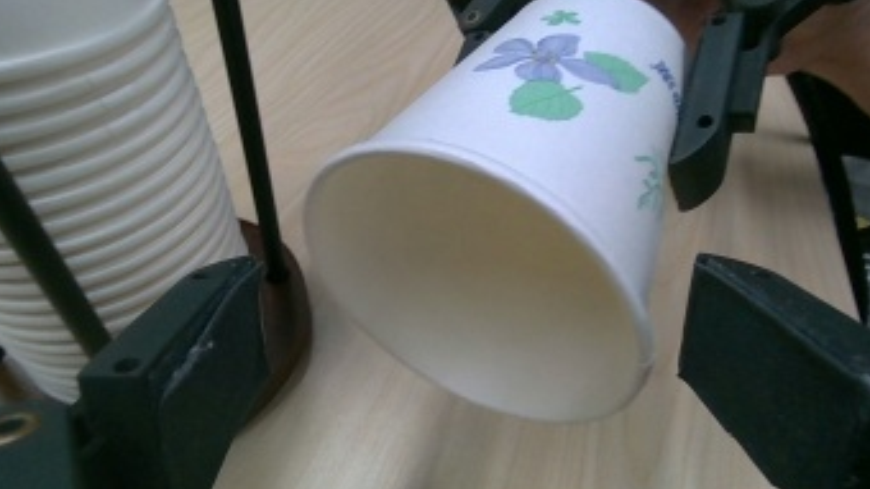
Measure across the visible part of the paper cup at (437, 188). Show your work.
Physical span ≈ 5.8 cm
Opposite edges: (318, 176), (659, 213)
Apparent span = √((659 - 318)² + (213 - 176)²) = 343 px
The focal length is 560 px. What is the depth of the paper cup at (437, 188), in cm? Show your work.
Distance from the camera = focal length × physical span / apparent span = 560 × 5.8 / 343 = 9.5 cm
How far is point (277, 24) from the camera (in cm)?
40.3
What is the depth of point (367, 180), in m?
0.091
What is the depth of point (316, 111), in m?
0.312
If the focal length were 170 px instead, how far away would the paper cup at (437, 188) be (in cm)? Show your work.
Distance from the camera = focal length × physical span / apparent span = 170 × 5.8 / 343 = 2.9 cm
